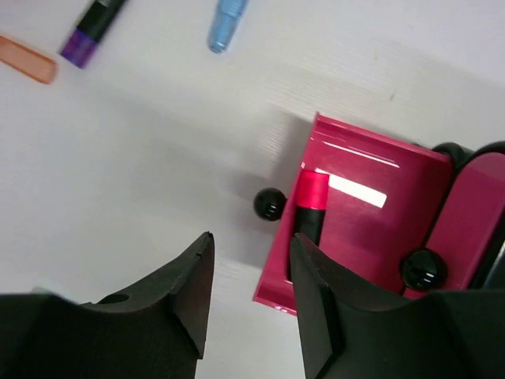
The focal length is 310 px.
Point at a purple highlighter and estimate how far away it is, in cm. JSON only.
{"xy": [95, 23], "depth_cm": 31.1}
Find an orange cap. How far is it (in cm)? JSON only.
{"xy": [20, 57], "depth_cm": 31.6}
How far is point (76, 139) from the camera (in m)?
0.339
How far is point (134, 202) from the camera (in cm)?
35.1
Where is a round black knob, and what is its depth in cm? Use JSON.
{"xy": [269, 200], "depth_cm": 27.1}
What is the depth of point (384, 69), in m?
0.336
